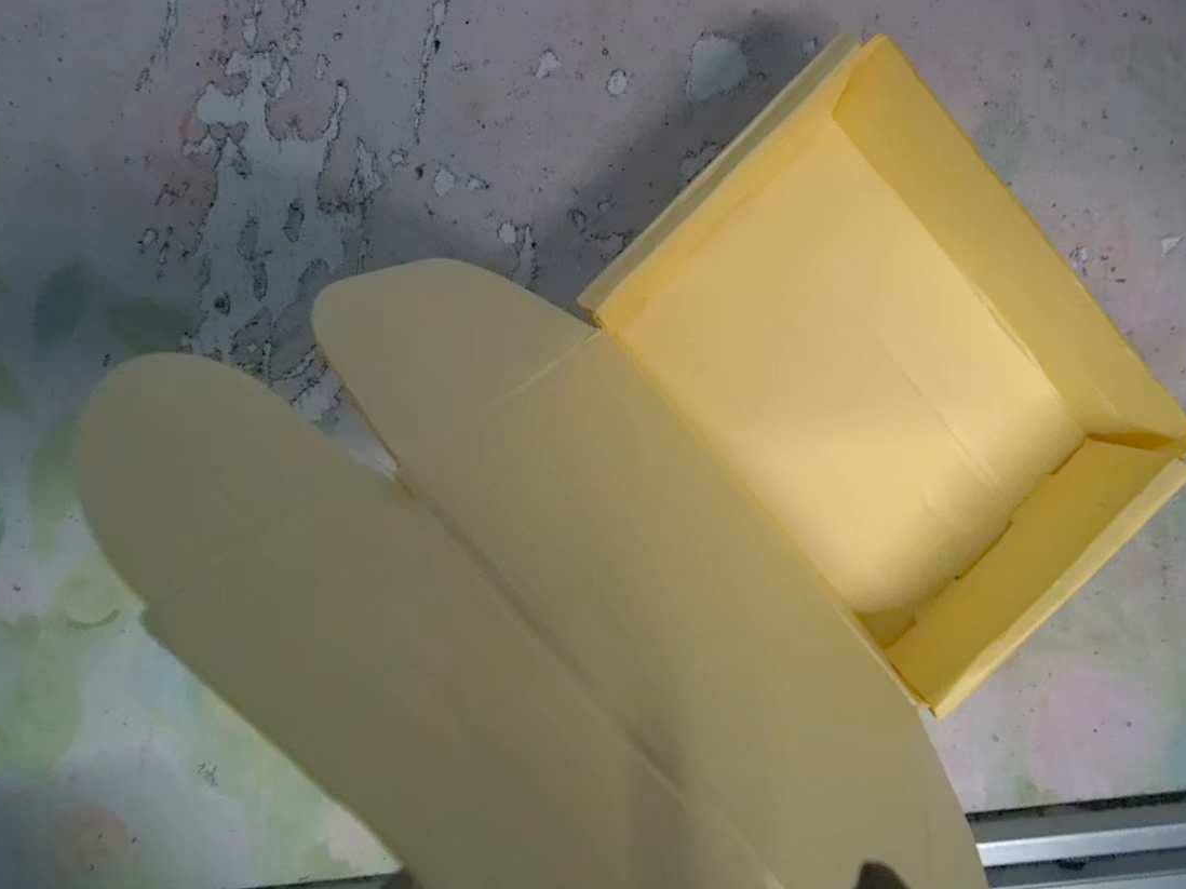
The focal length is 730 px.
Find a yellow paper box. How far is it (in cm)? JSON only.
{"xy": [858, 317], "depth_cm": 24.7}
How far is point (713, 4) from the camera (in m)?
0.236
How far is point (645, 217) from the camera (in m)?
0.243
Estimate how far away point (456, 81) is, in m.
0.237
